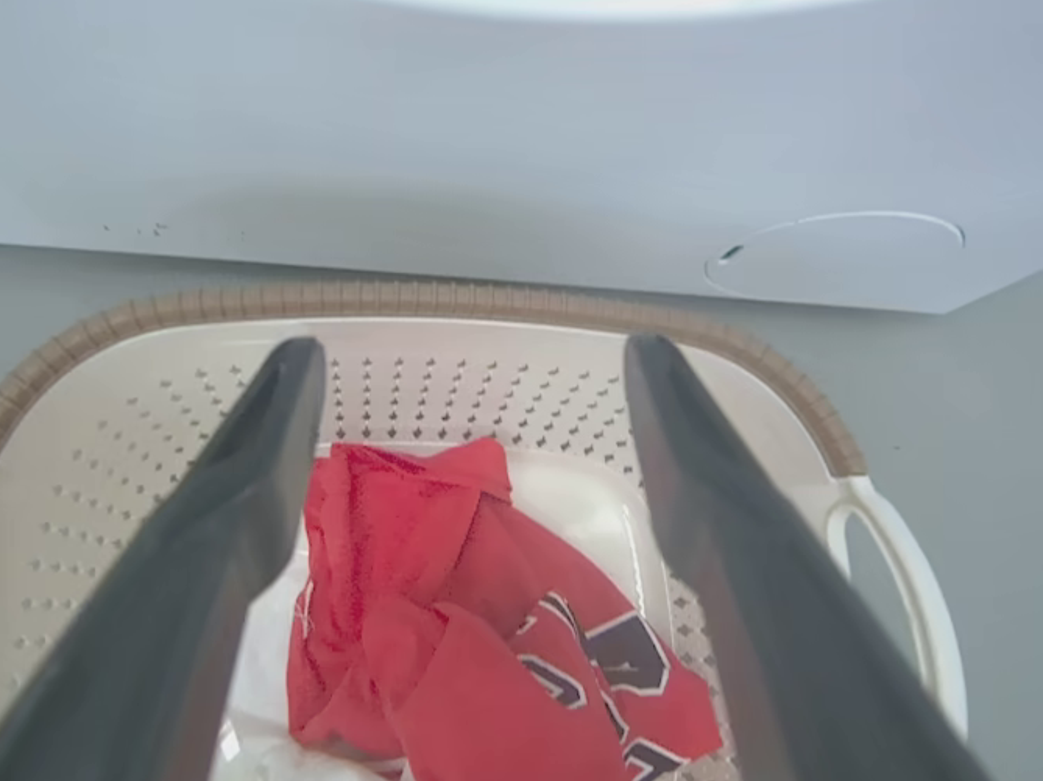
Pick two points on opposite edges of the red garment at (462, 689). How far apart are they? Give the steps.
Actual size ≈ 13.2 cm
Edges: (382, 758), (601, 570)
Size in the image = √((601 - 382)² + (758 - 570)²) = 289 px
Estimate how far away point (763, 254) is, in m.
0.367
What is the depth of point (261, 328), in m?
0.277
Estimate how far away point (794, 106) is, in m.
0.256
